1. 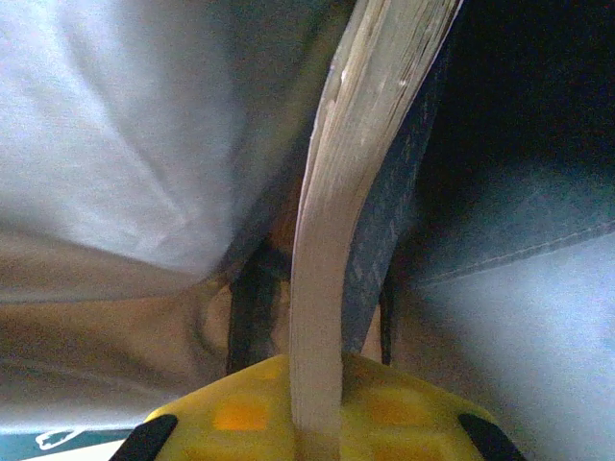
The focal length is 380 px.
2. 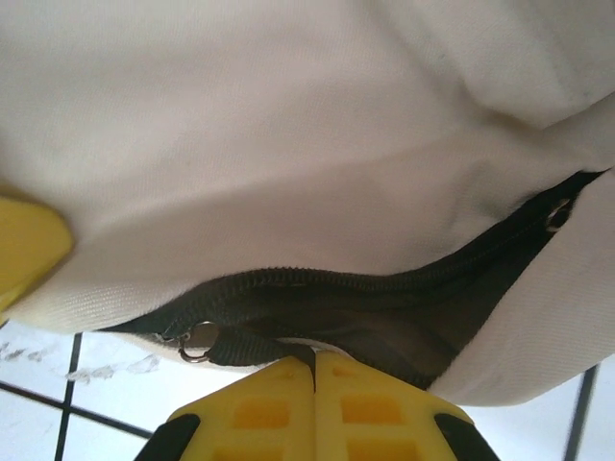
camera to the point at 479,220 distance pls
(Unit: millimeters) 113
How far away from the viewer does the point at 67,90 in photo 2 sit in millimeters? 136
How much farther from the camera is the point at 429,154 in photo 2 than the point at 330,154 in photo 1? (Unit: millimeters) 50
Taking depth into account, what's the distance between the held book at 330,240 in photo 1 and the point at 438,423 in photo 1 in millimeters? 35
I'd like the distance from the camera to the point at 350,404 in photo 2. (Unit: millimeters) 69
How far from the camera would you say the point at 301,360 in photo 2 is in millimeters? 86
